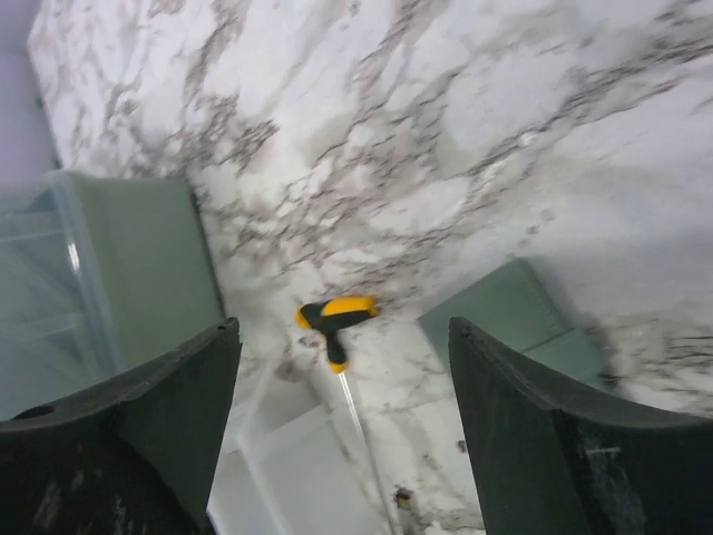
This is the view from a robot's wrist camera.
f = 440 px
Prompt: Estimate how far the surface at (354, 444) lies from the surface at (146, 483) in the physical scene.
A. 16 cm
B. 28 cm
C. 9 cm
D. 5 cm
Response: B

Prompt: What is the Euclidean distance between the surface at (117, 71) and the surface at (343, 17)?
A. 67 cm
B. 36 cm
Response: B

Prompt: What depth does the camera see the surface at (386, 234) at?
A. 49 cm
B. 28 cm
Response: B

